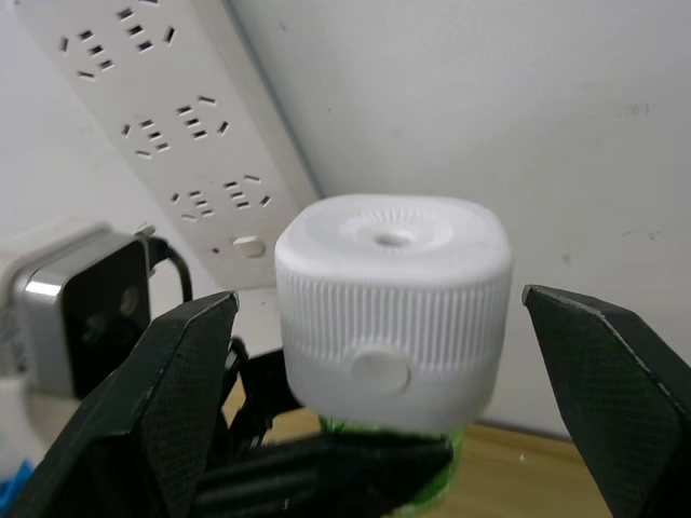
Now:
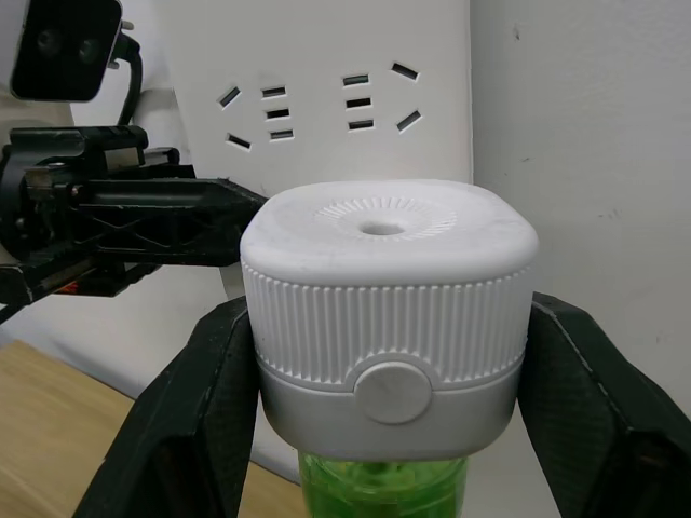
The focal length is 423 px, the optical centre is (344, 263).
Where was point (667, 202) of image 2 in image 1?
[428, 121]
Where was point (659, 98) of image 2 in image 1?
[391, 53]
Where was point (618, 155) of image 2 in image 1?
[386, 96]
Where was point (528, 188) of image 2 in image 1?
[343, 132]
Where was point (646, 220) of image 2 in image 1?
[422, 136]
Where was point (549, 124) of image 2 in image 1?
[336, 86]
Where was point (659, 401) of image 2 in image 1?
on the gripper
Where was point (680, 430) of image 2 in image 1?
on the gripper
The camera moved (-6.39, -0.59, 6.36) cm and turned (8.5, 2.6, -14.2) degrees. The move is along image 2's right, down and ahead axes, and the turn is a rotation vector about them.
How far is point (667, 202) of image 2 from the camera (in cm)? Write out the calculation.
Match in image 1: (428, 121)
Lens distortion: too large to triangulate
Depth ≈ 13.3 cm
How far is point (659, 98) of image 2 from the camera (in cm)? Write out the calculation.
Match in image 1: (391, 53)
Lens distortion: too large to triangulate
Depth ≈ 12.2 cm
